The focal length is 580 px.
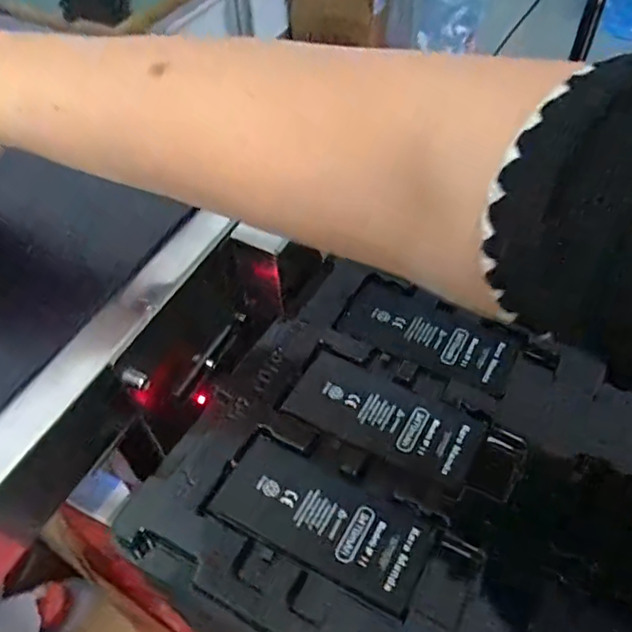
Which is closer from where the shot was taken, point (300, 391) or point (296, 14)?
point (300, 391)

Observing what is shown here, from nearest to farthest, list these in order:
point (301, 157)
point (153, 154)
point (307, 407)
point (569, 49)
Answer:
point (301, 157), point (153, 154), point (307, 407), point (569, 49)

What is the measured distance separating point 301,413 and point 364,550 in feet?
0.252

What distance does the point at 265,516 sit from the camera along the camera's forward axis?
265 mm

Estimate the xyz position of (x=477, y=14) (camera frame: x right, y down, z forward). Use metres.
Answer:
(0.402, -0.743, 1.432)

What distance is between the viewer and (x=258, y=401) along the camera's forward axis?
0.302 m

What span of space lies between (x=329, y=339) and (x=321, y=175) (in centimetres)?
13.6

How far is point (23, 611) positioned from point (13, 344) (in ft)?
1.348

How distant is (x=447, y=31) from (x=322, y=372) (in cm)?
151.4

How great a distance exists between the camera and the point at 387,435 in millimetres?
290

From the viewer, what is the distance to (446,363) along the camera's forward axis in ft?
1.044

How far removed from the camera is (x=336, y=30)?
2.030m

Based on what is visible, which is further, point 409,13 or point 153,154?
point 409,13

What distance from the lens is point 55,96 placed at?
236mm

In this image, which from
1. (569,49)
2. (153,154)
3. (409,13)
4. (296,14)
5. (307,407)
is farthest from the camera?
(296,14)

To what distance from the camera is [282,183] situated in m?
0.221

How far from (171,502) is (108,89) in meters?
0.177

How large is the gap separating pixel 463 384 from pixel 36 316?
0.277 meters

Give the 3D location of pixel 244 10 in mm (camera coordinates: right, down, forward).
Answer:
(-186, -812, 1586)

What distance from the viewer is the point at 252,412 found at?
30.0 cm

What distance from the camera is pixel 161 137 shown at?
8.97 inches

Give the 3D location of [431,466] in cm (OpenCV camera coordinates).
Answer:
(5.7, 7.4, 27.8)
